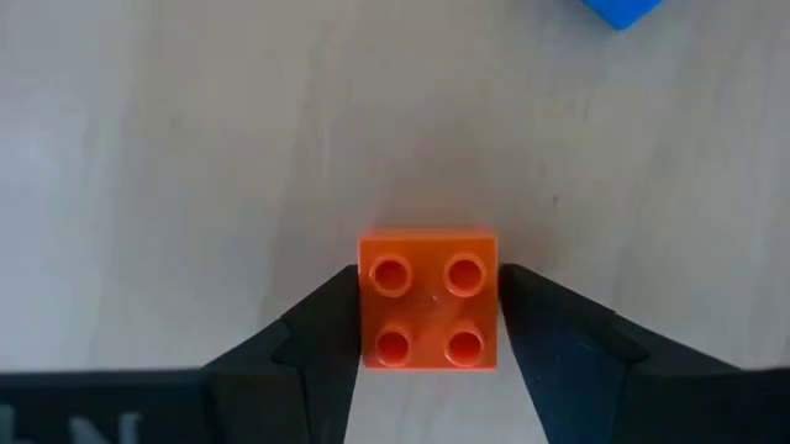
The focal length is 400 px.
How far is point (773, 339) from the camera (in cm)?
10.8
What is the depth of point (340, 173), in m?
0.11
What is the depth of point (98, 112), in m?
0.11
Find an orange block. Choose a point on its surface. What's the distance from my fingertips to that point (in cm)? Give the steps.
Where the fingertips would meet: pixel (432, 290), depth ≈ 10.9 cm
Orange block: pixel (430, 317), depth ≈ 9.4 cm
Ahead = object depth - fingertip depth = 9.4 - 10.9 = -1.5 cm
Right of the fingertips ≈ -0.2 cm
Down from the fingertips ≈ 0.4 cm
Distance = √(ahead² + right² + down²) = √((-1.5)² + (-0.2)² + 0.4²) = 1.6 cm
